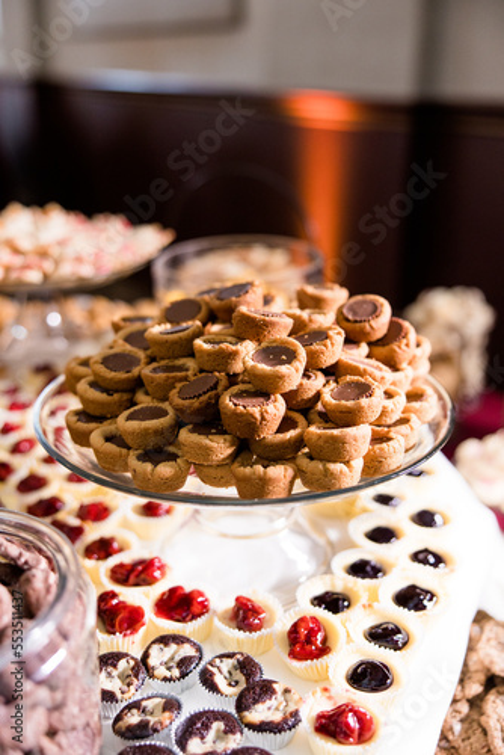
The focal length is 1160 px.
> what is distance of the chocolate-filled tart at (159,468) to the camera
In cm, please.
That's 76.2 centimeters.
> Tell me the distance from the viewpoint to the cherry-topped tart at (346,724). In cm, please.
I'd say 70.1 centimeters.
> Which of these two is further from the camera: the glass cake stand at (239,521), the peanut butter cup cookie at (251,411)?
The glass cake stand.
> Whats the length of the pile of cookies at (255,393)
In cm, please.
Estimated 24.9 centimeters.
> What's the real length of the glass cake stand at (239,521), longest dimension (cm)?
I'd guess 29.1 centimeters.
